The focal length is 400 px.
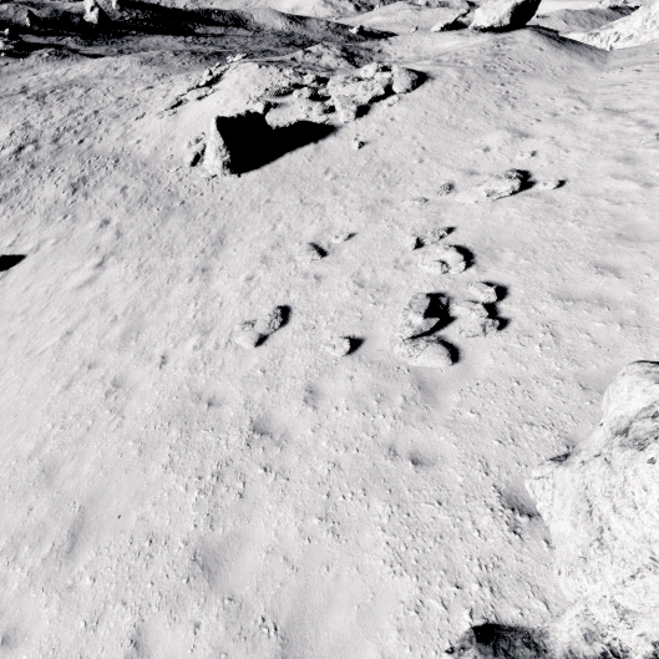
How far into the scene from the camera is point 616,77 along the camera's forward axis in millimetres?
16462

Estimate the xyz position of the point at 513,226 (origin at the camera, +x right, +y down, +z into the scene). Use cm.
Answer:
(448, -250, 950)

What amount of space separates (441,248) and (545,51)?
704 inches

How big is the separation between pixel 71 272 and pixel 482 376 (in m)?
14.7

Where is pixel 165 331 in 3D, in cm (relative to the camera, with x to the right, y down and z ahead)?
(-419, 7, 1040)

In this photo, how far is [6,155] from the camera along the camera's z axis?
2473 cm

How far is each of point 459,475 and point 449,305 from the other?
367cm

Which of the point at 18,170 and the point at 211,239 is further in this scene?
the point at 18,170

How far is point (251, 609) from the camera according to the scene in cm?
486

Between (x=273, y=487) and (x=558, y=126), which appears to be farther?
(x=558, y=126)

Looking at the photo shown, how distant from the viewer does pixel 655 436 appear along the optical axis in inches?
127

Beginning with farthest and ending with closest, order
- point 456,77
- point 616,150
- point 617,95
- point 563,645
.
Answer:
point 456,77 > point 617,95 > point 616,150 > point 563,645

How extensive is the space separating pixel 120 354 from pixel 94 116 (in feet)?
84.1

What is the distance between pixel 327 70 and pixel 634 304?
81.5ft

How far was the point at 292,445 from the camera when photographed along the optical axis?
6559 mm

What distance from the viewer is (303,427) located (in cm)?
676

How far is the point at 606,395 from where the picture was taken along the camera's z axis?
181 inches

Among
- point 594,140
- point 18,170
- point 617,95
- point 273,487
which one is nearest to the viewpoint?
point 273,487

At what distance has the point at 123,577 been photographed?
5695mm

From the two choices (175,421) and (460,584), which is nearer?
(460,584)

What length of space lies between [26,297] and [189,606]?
1317 centimetres

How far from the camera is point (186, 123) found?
22.8 m

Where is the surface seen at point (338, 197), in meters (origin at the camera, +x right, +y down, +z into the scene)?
(0.32, -4.53, 13.72)
